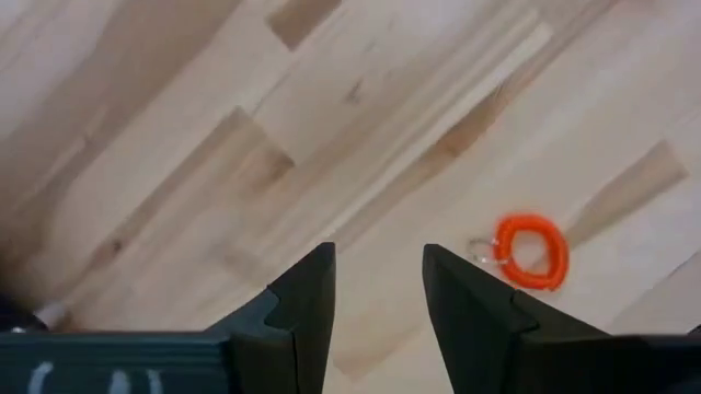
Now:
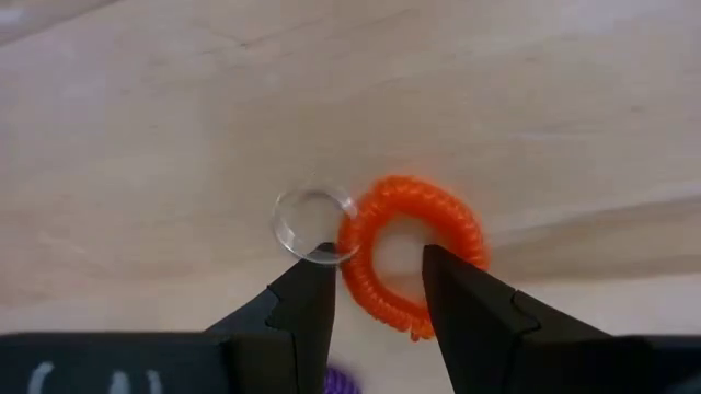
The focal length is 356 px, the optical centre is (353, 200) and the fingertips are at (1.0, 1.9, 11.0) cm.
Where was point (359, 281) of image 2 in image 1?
[510, 271]
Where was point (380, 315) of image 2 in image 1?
[526, 284]
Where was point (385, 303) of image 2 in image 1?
[528, 278]
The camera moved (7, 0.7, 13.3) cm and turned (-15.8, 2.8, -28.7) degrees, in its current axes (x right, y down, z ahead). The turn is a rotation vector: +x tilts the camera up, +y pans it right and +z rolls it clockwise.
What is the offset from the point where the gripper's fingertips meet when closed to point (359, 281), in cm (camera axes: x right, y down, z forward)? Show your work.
Match in image 1: (510, 271)
Lens distortion: small
Without the rotation = (510, 271) rotated by (15.8, -2.8, 28.7) degrees = (458, 234)
Disparity in x = 458 - 359 = 99 px
Pixels from centre = 458 - 353 = 105 px
Depth = (focal length * move right - pixels from centre * move ahead) / disparity = (356 * 7 - 105 * 13.3) / 99 = (2492 - 1396.5) / 99 = 1095.5 / 99 = 11.1 cm
Right of the camera = (x - centre x) * depth / focal length = (359 - 353) * 11.1 / 356 = 0.2 cm
Down from the camera = (y - centre y) * depth / focal length = (281 - 200) * 11.1 / 356 = 2.5 cm
Offset = (right, down, depth) - fingertips = (0.2, 2.5, 11.1) - (1.0, 1.9, 11.0) = (-0.8, 0.6, 0.1) cm
If I closed now, would that point be between the fingertips? yes
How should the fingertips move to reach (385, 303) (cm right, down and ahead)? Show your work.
Match in image 1: (528, 278)
Lens distortion: small
Without the rotation = (528, 278) rotated by (15.8, -2.8, 28.7) degrees = (468, 247)
Disparity in x = 468 - 385 = 83 px
Pixels from centre = 468 - 353 = 115 px
Depth = (focal length * move right - pixels from centre * move ahead) / disparity = (356 * 7 - 115 * 13.3) / 83 = (2492 - 1529.5) / 83 = 962.5 / 83 = 11.6 cm
Right of the camera = (x - centre x) * depth / focal length = (385 - 353) * 11.6 / 356 = 1.0 cm
Down from the camera = (y - centre y) * depth / focal length = (303 - 200) * 11.6 / 356 = 3.4 cm
Offset = (right, down, depth) - fingertips = (1.0, 3.4, 11.6) - (1.0, 1.9, 11.0) = (0.0, 1.5, 0.6) cm
If I closed now, would that point be between the fingertips? maybe
